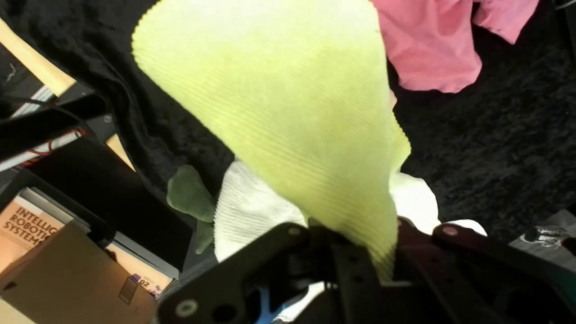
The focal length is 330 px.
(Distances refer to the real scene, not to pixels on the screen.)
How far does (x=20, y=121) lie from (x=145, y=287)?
0.76 metres

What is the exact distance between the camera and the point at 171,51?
12.6cm

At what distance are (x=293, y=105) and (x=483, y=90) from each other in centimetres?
45.4

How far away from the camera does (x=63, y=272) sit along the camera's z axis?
73.0 centimetres

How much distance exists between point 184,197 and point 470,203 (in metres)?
0.45

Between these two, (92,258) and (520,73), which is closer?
(520,73)

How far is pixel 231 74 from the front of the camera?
0.13 m

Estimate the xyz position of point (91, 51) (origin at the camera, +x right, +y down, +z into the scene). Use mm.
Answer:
(-241, -138, 403)

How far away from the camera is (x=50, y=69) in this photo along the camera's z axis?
0.41 meters

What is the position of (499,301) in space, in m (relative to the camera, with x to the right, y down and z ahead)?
(0.065, 0.042, 0.102)

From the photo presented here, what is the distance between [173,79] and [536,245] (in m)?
2.13

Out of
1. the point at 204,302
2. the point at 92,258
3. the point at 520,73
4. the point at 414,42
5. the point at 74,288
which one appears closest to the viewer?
the point at 204,302

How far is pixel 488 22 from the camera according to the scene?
1.323 ft

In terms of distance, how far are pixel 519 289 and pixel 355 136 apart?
0.07 meters

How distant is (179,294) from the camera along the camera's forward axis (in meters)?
0.09

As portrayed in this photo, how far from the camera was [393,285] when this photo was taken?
0.312 feet

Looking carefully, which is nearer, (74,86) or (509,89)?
(74,86)

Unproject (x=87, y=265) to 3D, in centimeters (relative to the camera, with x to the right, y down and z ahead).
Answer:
(-48.7, 24.5, 79.7)

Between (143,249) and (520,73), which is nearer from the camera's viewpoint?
(520,73)

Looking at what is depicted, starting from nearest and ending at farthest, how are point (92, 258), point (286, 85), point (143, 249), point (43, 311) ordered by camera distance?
point (286, 85) < point (43, 311) < point (92, 258) < point (143, 249)

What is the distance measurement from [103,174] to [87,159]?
7.2 cm

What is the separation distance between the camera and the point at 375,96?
0.14 meters

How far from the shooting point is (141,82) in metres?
0.42
